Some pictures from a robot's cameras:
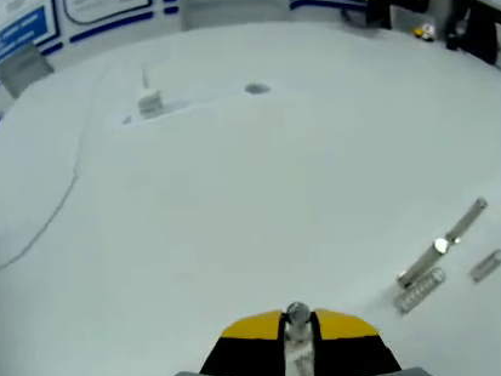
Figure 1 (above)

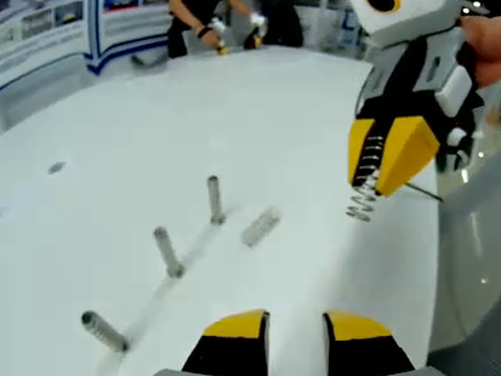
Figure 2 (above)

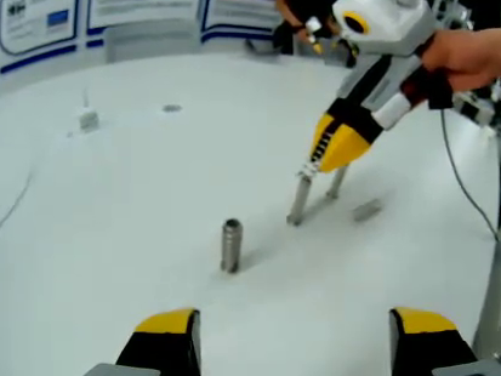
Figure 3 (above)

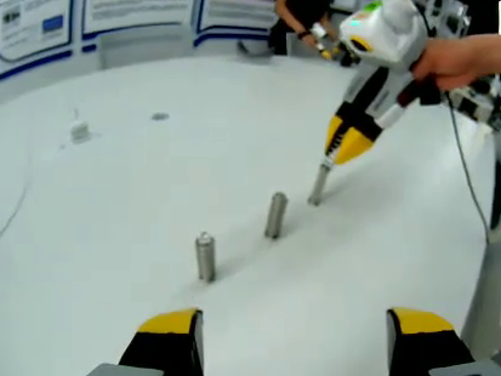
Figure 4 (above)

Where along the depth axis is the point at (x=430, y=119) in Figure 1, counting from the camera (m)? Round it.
0.35 m
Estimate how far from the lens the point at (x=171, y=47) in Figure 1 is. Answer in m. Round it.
0.61 m
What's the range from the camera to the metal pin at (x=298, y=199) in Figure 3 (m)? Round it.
0.25 m
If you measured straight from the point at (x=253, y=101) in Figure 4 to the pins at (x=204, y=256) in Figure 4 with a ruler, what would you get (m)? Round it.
0.49 m
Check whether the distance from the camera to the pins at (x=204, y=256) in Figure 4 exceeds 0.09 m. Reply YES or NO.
YES
